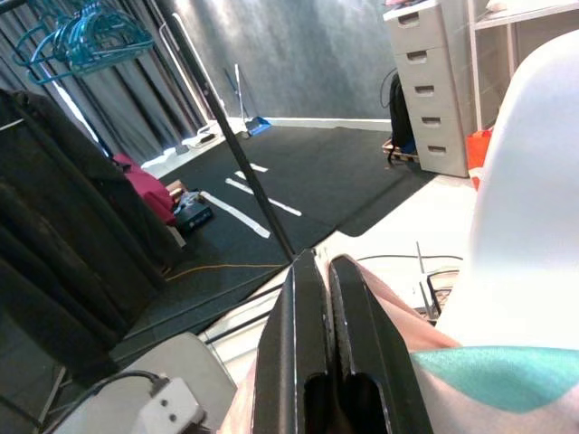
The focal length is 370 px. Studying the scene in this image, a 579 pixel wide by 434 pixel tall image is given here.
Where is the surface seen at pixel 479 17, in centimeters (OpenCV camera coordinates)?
(70.0, -72.8, 134.8)

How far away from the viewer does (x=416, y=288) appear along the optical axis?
4.007 feet

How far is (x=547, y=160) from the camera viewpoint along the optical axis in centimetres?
50.6

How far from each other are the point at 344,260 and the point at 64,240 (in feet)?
3.213

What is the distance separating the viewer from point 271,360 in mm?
69

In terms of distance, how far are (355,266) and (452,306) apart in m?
0.650

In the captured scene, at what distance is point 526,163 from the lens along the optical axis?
0.519m

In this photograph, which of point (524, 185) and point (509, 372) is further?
point (524, 185)

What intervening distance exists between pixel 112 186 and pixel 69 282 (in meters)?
0.287

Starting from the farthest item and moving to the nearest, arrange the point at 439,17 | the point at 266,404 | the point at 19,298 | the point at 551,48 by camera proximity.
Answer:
1. the point at 439,17
2. the point at 19,298
3. the point at 551,48
4. the point at 266,404

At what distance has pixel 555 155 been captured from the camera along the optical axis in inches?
19.68

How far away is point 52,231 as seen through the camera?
87.0cm

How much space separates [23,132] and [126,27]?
0.353m

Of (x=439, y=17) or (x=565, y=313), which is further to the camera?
(x=439, y=17)

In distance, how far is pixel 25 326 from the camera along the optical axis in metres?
0.832

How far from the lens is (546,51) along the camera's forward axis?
1.553 ft

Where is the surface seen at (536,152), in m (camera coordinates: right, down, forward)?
(0.343, -0.087, 0.509)
